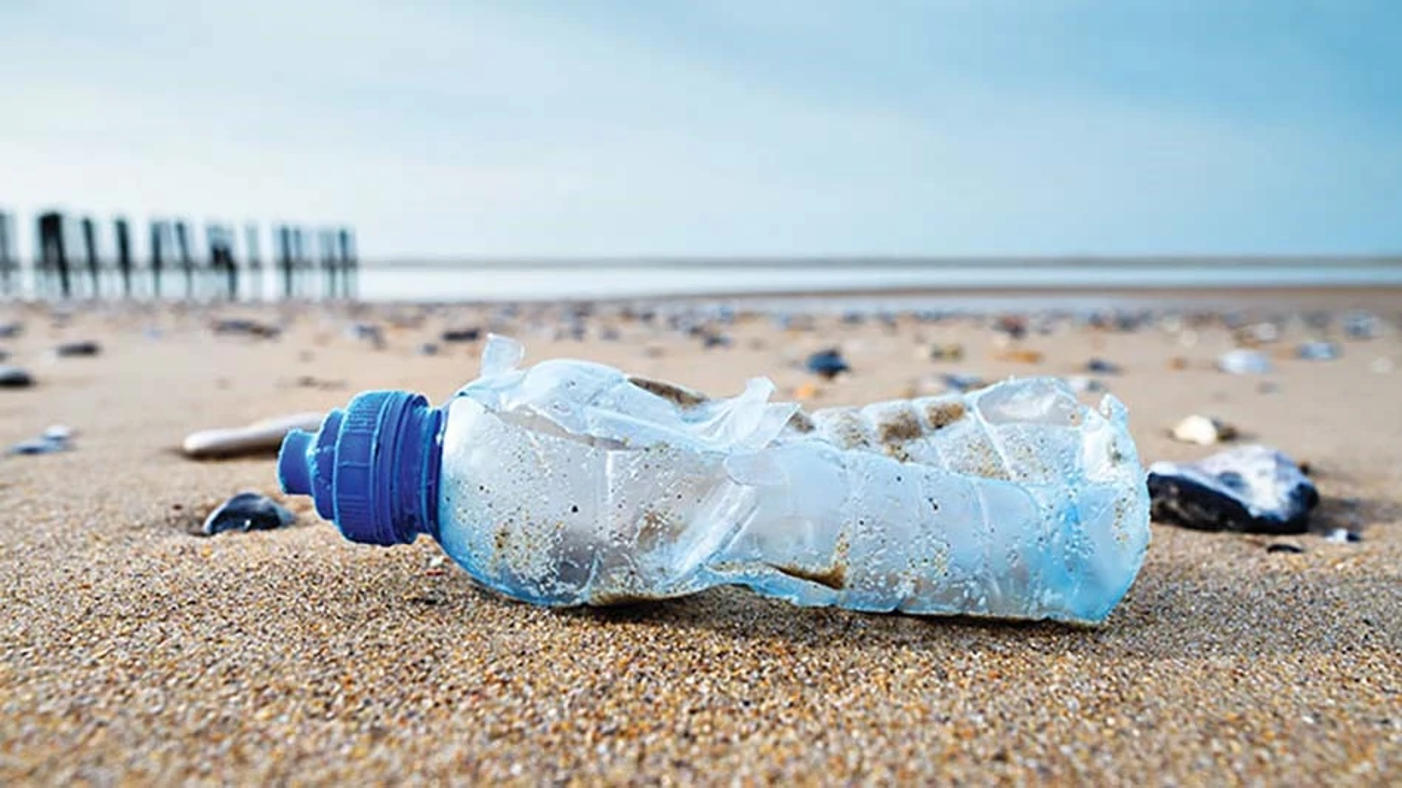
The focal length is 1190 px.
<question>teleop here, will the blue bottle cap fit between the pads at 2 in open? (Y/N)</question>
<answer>Y</answer>
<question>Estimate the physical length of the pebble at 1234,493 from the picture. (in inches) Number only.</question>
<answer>2.1</answer>
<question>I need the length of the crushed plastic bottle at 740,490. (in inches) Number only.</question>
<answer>7.9</answer>
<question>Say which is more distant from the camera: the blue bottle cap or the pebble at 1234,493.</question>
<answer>pebble</answer>
